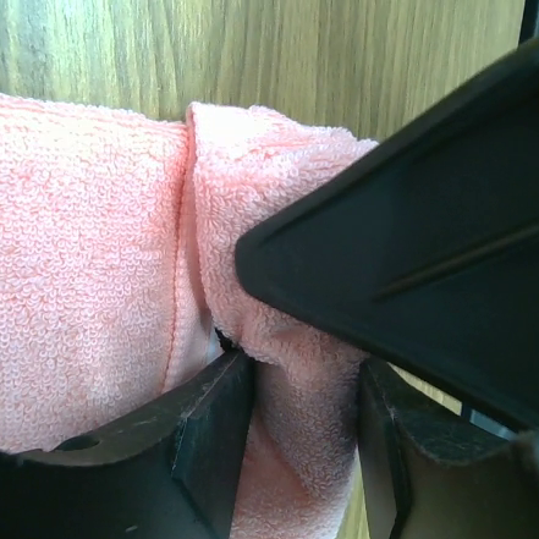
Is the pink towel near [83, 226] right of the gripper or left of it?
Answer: Left.
